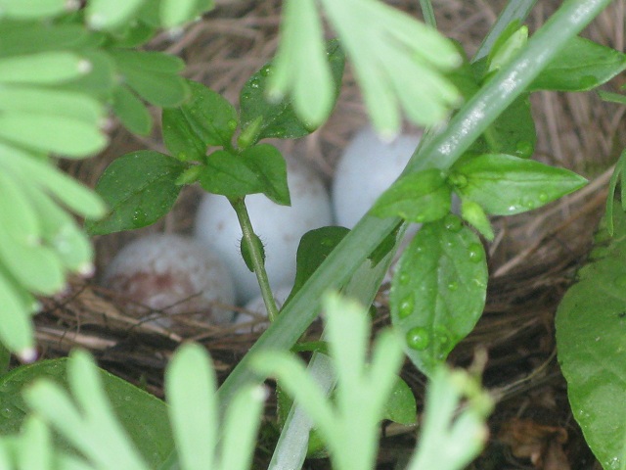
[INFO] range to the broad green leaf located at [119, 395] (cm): 12.4
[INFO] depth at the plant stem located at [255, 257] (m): 0.118
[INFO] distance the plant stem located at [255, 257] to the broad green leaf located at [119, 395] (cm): 2.1
